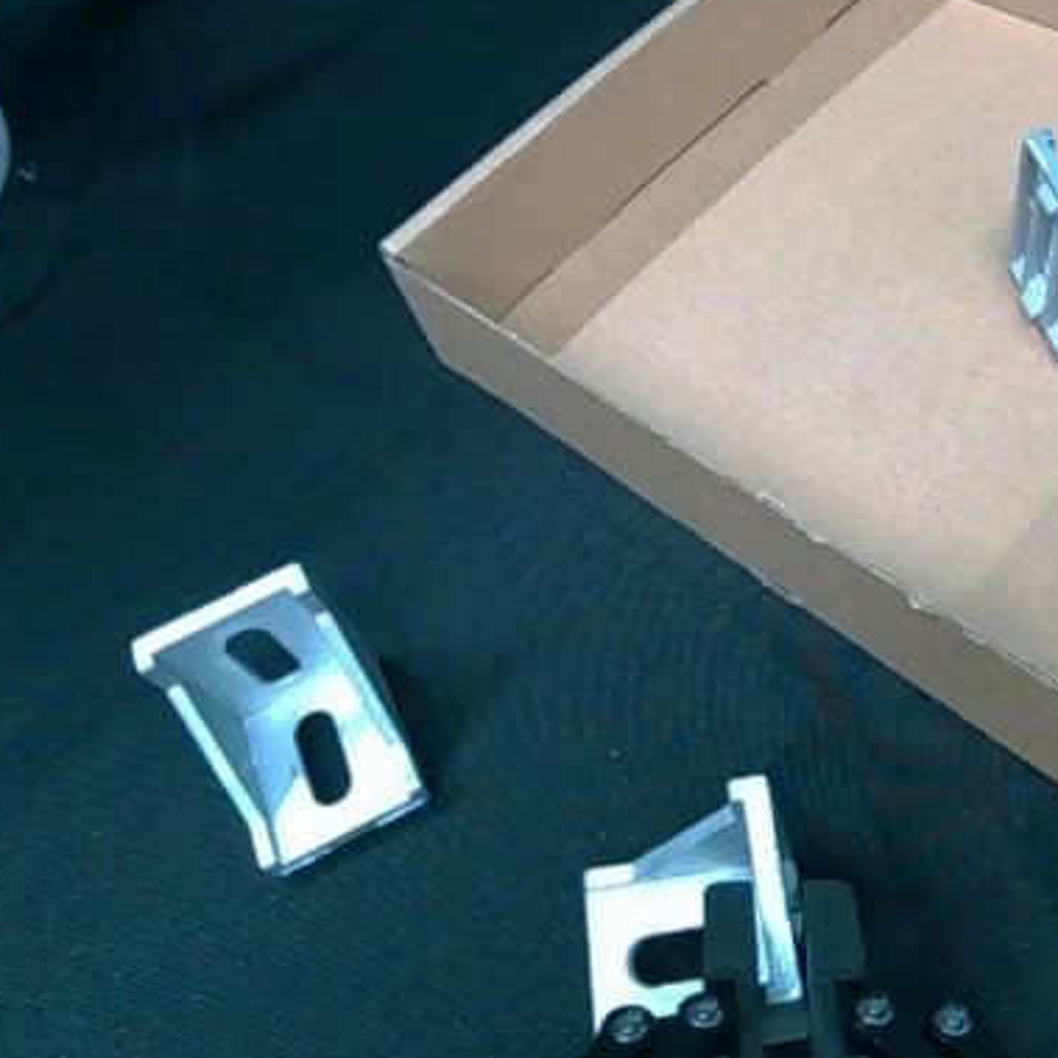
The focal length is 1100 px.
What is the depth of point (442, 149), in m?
0.337
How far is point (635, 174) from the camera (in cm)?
30.3
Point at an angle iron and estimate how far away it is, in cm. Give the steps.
Position in the image: (291, 718)
Endpoints: (212, 604), (358, 835)
Span in pixels = sqrt((358 - 212)^2 + (835 - 604)^2) = 273 px
Physical span ≈ 5.4 cm
Distance from the camera = focal length * physical span / span in pixels = 1100 * 5.4 / 273 = 21.8 cm
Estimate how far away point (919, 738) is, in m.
0.219
